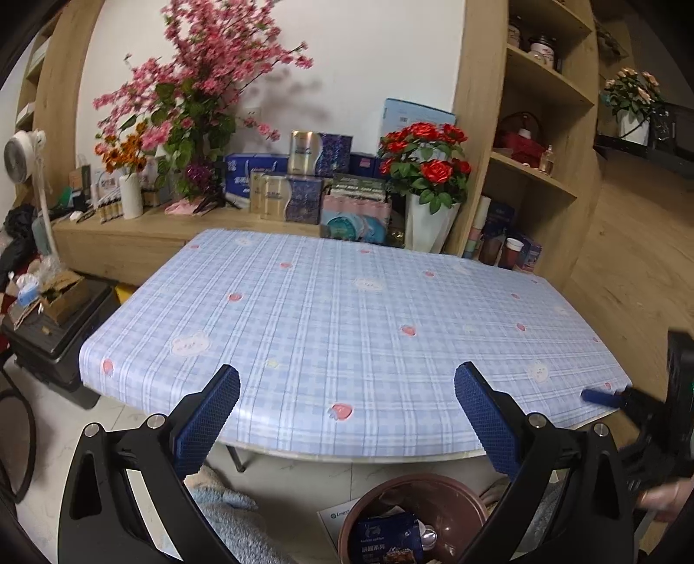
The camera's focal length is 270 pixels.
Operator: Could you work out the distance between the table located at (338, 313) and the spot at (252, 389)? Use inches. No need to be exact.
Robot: 9 in.
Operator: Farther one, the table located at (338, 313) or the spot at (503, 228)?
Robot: The spot at (503, 228).
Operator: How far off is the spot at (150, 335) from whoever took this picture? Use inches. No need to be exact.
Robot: 14 in.
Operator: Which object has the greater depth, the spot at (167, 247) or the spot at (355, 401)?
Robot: The spot at (167, 247).
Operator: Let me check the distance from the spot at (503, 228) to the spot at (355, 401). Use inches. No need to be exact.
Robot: 41 in.
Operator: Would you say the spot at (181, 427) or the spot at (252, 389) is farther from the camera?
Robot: The spot at (252, 389).
